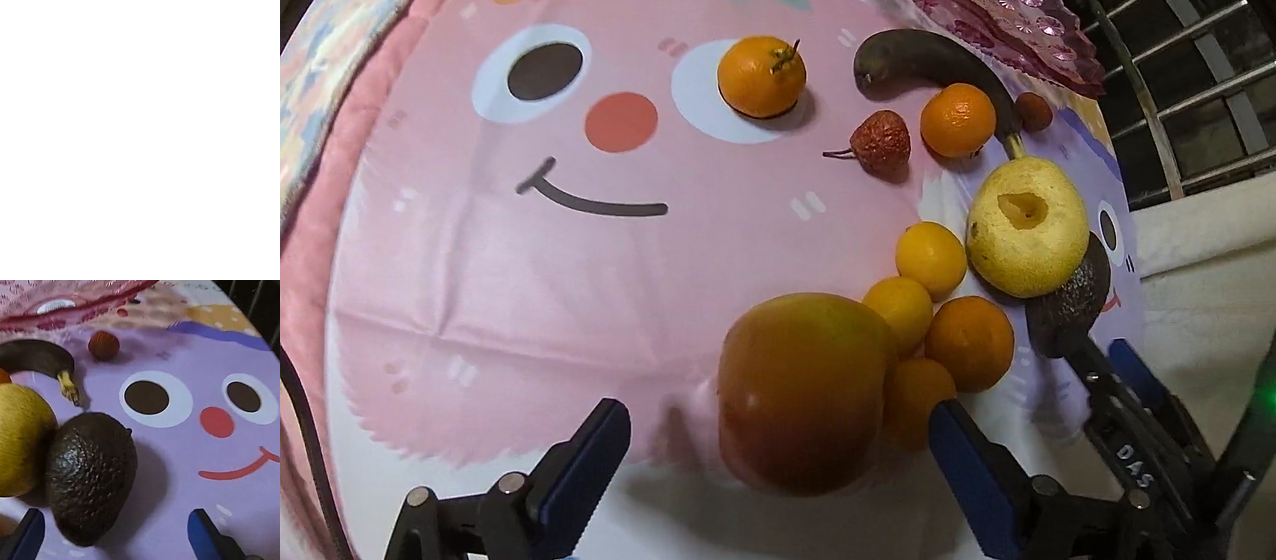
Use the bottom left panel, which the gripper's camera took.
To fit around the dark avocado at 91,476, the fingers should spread five centimetres.
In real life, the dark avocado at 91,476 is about eight centimetres long.
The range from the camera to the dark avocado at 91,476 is thirteen centimetres.
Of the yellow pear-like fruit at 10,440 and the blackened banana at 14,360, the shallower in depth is the yellow pear-like fruit.
